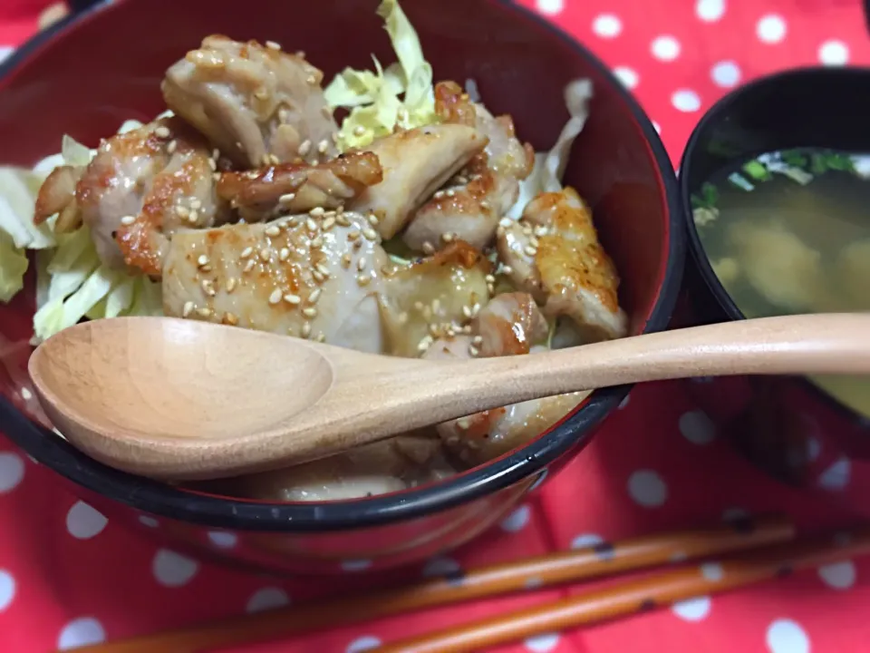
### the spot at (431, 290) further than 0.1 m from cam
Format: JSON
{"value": true}

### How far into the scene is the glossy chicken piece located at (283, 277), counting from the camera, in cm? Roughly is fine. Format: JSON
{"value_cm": 23}

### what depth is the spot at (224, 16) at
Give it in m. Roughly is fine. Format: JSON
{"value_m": 0.27}

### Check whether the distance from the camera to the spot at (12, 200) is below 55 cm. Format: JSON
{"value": true}

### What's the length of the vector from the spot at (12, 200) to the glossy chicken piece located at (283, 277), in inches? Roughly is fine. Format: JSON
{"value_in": 3}

